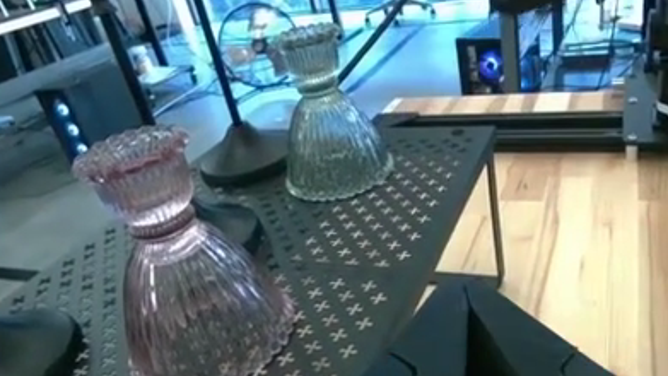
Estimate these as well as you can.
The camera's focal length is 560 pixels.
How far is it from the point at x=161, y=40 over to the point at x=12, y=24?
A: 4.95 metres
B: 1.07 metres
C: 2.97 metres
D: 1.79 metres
D
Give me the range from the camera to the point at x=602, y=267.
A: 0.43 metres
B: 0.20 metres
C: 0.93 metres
A
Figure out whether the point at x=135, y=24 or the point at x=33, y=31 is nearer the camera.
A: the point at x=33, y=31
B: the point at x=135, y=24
A
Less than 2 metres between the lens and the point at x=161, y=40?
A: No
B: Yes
A
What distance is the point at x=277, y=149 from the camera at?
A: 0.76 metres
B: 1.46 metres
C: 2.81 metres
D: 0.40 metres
D
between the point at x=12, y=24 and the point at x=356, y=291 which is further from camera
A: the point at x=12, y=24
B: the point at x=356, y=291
A
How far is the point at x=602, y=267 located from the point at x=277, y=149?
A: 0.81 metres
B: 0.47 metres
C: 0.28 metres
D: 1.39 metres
C
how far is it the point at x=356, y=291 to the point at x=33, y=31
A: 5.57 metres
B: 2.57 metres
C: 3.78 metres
C
